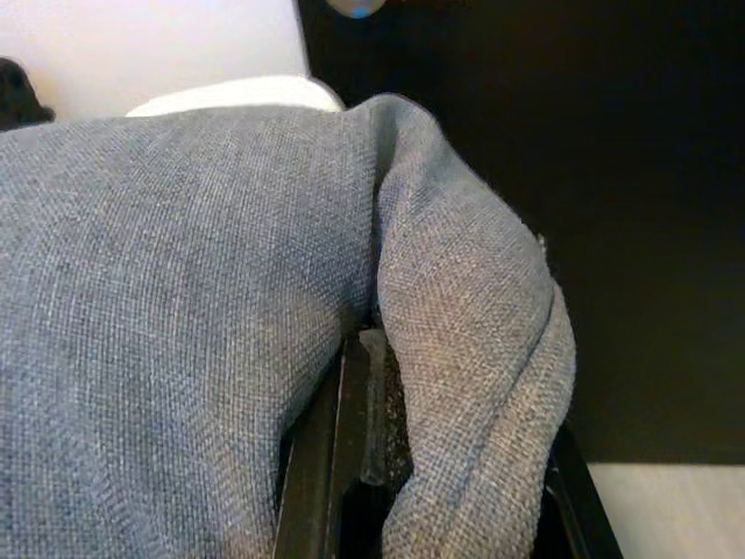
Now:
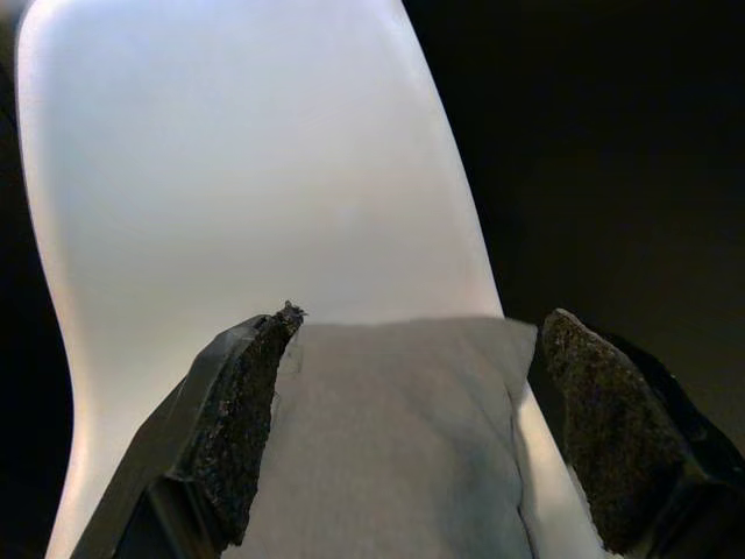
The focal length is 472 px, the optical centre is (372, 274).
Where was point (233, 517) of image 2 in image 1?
on the gripper
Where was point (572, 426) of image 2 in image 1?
on the gripper
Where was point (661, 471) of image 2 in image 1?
on the gripper
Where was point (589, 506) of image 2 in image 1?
on the gripper
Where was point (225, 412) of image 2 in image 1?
on the gripper
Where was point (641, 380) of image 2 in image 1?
on the gripper
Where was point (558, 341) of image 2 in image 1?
on the gripper
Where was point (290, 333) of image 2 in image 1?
on the gripper
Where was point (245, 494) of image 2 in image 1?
on the gripper
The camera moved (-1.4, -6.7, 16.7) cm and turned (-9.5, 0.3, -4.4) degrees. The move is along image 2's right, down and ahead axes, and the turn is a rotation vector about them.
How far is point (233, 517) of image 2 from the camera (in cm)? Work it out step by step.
Same point in image 1: it moves with the camera, so can't triangulate
Depth by eye ~ 7.8 cm
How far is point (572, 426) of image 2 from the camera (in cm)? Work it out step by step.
Same point in image 1: it moves with the camera, so can't triangulate
Depth by eye ~ 9.2 cm
